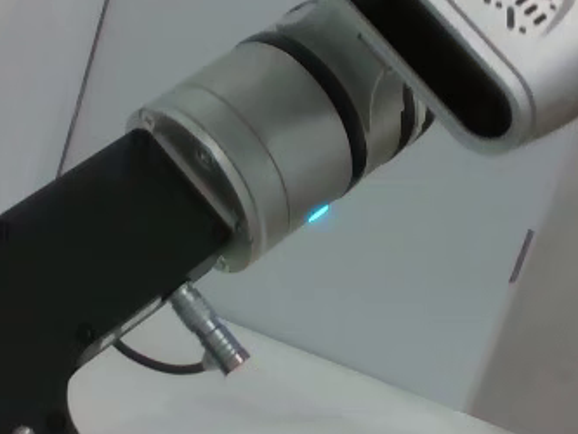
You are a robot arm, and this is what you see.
<question>What's the camera depth reading for pixel 342,414? No need to be exact. Don't use digits.</question>
<answer>Seventy-three centimetres</answer>
<question>What's the camera depth reading for pixel 72,146? No need to be exact. Don't use digits.</question>
<answer>Ninety-one centimetres</answer>
<question>What's the camera depth reading for pixel 387,219? No need to be exact. Don't use digits.</question>
<answer>Eighty-four centimetres</answer>
<question>What's the camera depth reading for pixel 61,80? No need to be exact. Don't use digits.</question>
<answer>Eighty-seven centimetres</answer>
<question>What's the camera depth reading for pixel 191,346? No need to be exact. Don't use digits.</question>
<answer>Seventy-seven centimetres</answer>
<question>What's the camera depth reading for pixel 28,150? No need to be exact. Don't use digits.</question>
<answer>Eighty-five centimetres</answer>
<question>What is the distance between the camera and pixel 45,391? No need to be exact. Don't use digits.</question>
<answer>Twenty-nine centimetres</answer>
